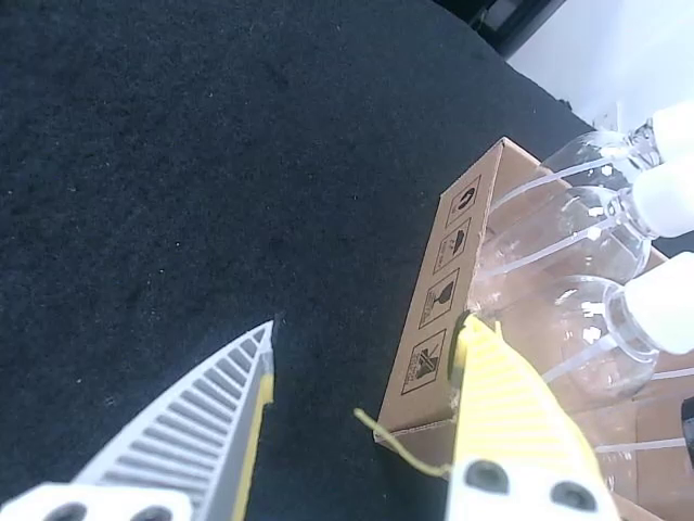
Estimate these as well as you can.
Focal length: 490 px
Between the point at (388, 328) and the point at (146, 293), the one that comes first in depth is the point at (146, 293).
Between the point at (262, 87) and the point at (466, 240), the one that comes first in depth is the point at (466, 240).
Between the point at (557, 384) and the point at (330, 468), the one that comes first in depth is the point at (557, 384).
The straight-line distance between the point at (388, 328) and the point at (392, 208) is 6.9 centimetres.
